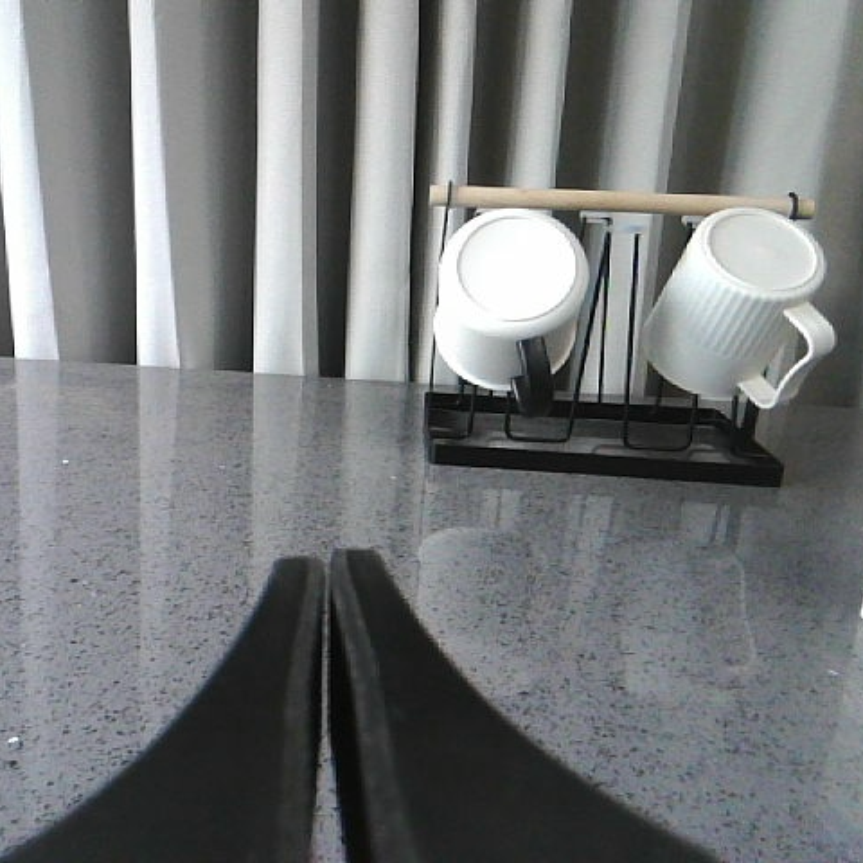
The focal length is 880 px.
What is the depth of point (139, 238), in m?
0.77
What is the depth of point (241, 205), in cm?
79.3
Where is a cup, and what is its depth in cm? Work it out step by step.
Location: (734, 304)
Edges: (705, 396), (798, 226)
Size in pixels = √((798 − 705)² + (396 − 226)²) = 194 px
Physical size ≈ 11.6 cm
Depth = focal length × physical size ÷ size in pixels = 880 × 11.6 ÷ 194 = 52.6 cm
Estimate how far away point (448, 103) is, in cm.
71.2
